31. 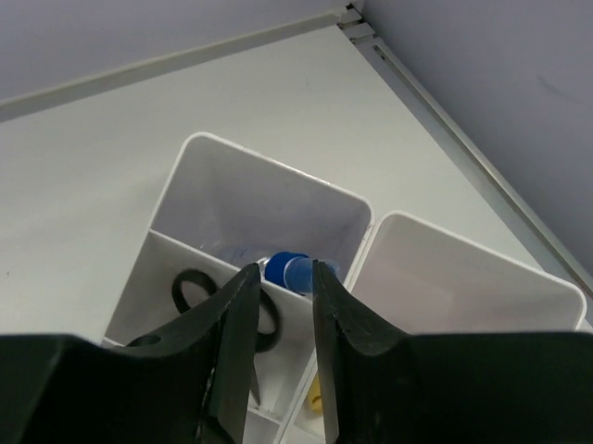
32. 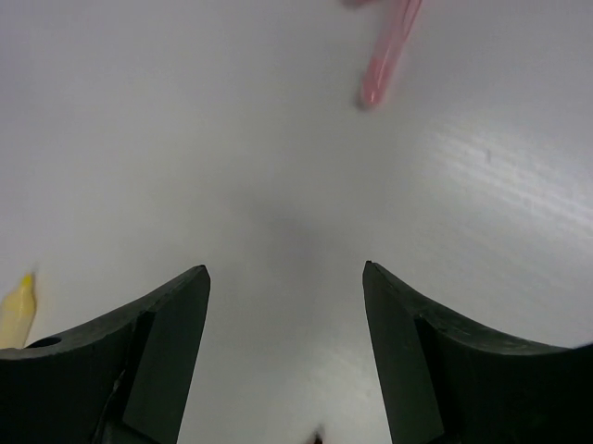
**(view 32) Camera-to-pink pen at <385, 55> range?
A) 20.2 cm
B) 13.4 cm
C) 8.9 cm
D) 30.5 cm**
A)

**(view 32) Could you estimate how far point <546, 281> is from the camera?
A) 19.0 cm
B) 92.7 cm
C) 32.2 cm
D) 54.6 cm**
A)

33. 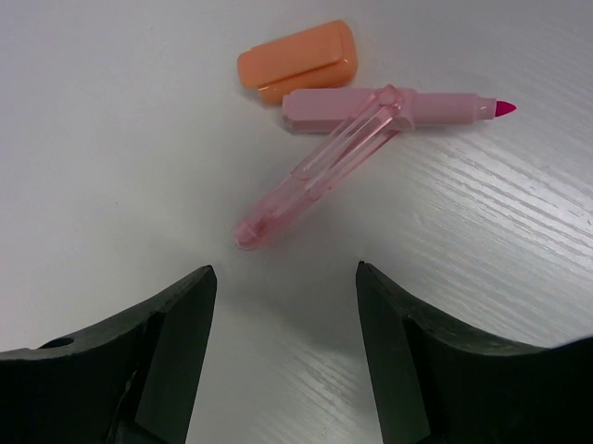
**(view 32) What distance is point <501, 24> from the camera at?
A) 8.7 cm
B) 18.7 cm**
B)

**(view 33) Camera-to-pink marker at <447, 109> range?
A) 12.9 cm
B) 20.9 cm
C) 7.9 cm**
A)

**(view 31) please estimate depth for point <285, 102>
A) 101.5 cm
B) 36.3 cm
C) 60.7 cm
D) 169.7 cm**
B)

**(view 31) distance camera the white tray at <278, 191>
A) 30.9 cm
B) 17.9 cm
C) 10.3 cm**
B)

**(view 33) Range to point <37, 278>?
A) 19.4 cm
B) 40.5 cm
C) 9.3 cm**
A)

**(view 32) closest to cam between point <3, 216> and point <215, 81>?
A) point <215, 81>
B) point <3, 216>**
A)

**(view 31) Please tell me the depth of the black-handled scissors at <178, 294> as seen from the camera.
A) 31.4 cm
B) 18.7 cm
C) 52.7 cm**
B)

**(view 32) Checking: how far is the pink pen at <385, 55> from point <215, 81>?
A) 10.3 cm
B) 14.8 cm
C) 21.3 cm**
A)

